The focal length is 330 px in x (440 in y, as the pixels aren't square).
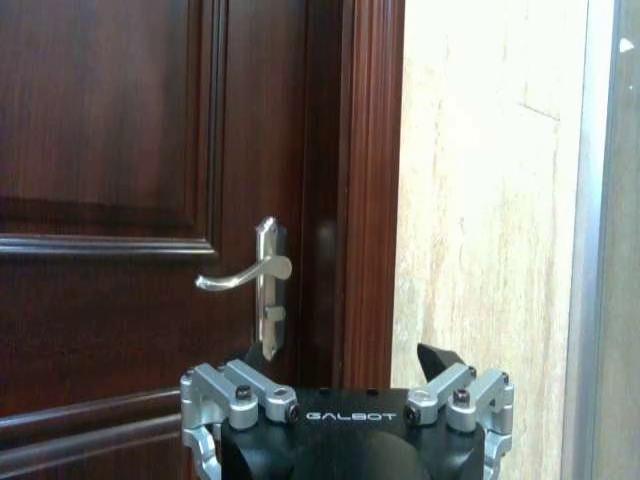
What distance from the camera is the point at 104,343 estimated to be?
0.361m

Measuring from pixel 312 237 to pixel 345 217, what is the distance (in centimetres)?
6.7

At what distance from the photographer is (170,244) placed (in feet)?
1.275

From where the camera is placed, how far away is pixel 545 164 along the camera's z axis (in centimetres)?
58.3

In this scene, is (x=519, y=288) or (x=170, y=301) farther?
(x=519, y=288)

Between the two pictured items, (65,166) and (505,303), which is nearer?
(65,166)

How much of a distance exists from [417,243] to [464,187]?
0.109 metres

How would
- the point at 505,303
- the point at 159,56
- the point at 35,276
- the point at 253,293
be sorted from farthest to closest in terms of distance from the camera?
the point at 505,303
the point at 253,293
the point at 159,56
the point at 35,276

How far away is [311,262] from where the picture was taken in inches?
17.55

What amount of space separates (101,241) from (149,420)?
167mm

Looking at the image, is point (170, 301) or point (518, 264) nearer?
point (170, 301)

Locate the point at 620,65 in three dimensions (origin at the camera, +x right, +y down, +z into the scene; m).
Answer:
(0.564, -0.251, 0.623)

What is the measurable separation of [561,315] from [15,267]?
2.732 feet

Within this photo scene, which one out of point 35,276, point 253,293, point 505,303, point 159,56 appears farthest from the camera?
point 505,303

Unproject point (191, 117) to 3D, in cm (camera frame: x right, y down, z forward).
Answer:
(-16.2, -11.3, 39.6)

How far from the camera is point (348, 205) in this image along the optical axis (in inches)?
15.40

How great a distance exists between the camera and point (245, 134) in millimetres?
428

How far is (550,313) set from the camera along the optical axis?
61.0 centimetres

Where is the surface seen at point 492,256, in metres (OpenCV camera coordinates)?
(0.269, 0.018, 0.522)

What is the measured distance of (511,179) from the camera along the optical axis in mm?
537

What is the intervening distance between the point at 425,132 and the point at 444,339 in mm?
226

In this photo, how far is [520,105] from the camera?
1.776ft

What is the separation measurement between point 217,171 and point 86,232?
0.149 m
